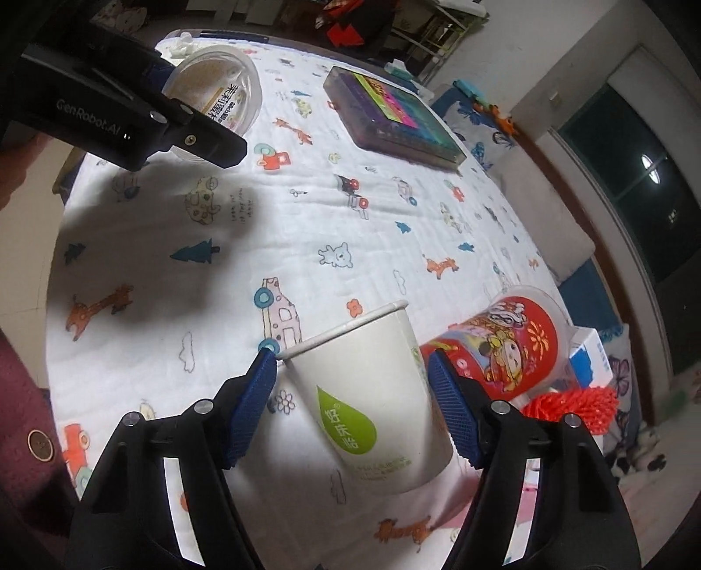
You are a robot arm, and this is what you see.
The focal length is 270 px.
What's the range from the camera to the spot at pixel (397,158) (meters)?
0.340 meters.
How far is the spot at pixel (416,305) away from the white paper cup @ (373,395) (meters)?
0.127 meters.
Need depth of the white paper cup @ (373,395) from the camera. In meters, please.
0.097 meters.
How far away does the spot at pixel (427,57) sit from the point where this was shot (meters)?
1.404 meters.
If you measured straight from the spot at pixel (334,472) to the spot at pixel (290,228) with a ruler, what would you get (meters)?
0.163 meters.
